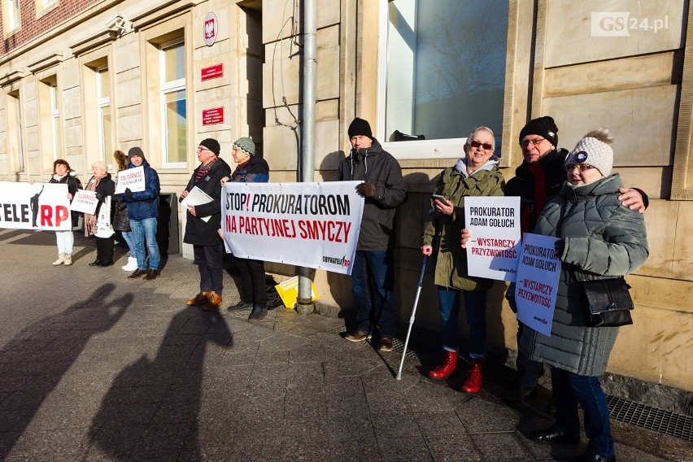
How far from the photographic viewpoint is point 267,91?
5930 mm

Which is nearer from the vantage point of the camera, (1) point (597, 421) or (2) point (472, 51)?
(1) point (597, 421)

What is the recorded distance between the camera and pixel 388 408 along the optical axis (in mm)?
3100

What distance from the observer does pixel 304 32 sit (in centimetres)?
511

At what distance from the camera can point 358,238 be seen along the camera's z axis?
3.97 meters

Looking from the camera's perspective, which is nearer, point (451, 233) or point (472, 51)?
point (451, 233)

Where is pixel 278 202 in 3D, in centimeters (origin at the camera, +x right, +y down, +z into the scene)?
(-68, -29, 457)

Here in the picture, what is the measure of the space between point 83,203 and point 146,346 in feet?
13.6

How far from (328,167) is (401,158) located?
2.87 ft

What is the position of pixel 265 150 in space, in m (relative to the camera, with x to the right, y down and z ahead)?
(-1.07, -1.06, 6.05)

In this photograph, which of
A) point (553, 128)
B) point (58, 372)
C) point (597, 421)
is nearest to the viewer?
point (597, 421)

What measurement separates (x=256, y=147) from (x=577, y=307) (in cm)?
626

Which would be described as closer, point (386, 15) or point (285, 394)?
point (285, 394)

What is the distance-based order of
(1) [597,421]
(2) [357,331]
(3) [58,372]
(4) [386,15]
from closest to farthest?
(1) [597,421]
(3) [58,372]
(2) [357,331]
(4) [386,15]

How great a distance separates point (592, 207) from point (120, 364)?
12.0 ft

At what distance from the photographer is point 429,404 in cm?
317

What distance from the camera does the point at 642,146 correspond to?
3.21 metres

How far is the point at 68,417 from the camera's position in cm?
297

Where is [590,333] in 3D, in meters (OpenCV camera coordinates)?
(1.30, 0.55, 2.42)

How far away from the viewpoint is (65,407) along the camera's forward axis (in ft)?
10.2

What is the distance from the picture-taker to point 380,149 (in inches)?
161

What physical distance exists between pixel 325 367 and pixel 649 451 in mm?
2231

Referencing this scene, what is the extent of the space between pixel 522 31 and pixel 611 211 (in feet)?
6.90
